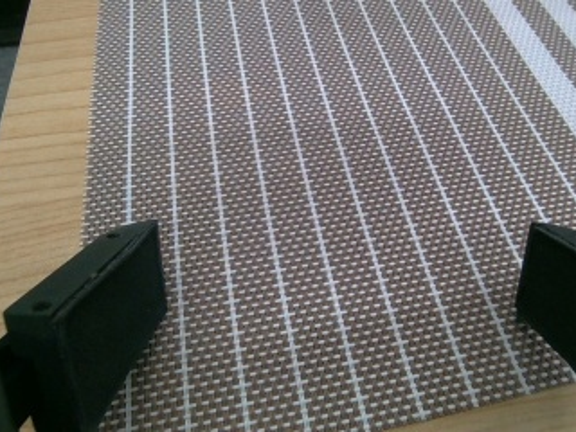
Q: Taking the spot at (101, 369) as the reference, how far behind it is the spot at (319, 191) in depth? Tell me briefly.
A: 4.7 cm behind.
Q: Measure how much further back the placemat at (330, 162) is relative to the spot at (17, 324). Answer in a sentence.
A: The gap is 6.1 cm.
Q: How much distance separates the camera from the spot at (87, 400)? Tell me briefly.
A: 6.2 cm from the camera.
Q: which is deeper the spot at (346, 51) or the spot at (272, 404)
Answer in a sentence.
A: The spot at (346, 51) is further away.
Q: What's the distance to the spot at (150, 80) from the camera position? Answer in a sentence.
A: That's 13.6 cm.
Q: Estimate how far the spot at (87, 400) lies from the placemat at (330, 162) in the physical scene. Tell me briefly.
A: Straight line: 8.4 cm.
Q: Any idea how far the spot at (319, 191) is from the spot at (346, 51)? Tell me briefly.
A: Looks like 6.1 cm.
